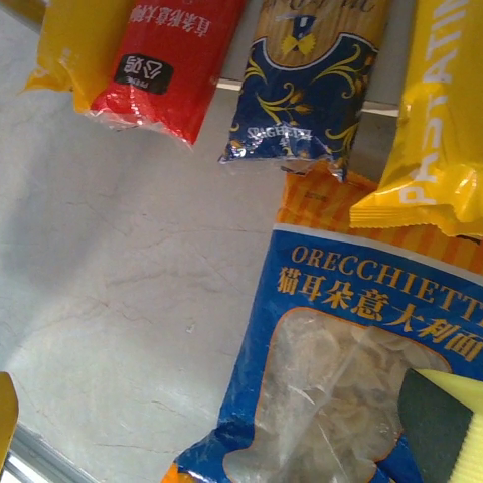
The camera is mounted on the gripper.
The vertical component of the red pack at <176, 40>'s offset from the gripper axis, in the wrist image, is 7.7 cm up.
The red pack at <176, 40> lies to the gripper's left.
The TCP, moving up or down in the tool frame to center on the yellow pack at <455, 171>, needs to go 2.7 cm up.
The red pack at <176, 40> lies ahead of the gripper tips, along the gripper axis, by 20.8 cm.
